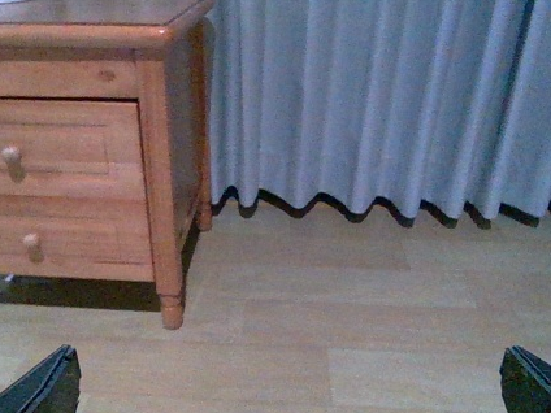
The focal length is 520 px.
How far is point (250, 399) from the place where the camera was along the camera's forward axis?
0.774 metres

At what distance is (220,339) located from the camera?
902mm

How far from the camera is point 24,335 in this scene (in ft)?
2.910

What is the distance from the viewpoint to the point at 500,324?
972 millimetres

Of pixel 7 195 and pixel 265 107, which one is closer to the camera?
pixel 7 195

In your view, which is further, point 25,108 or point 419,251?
point 419,251

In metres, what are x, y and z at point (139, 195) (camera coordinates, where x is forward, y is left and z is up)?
(0.749, 0.199, 0.016)

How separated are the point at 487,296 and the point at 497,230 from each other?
0.996ft

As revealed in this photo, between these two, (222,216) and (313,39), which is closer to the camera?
(313,39)

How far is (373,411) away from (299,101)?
593mm

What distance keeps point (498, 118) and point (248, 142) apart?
50.0 cm

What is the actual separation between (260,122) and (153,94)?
39.5 cm

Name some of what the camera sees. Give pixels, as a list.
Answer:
- nightstand [89, 13]

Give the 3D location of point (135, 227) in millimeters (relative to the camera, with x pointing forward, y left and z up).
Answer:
(765, 210, -33)

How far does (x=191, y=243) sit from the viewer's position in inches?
47.60

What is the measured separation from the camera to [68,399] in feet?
0.295

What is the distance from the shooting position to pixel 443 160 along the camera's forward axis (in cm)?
111.9

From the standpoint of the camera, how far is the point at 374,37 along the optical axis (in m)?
0.970
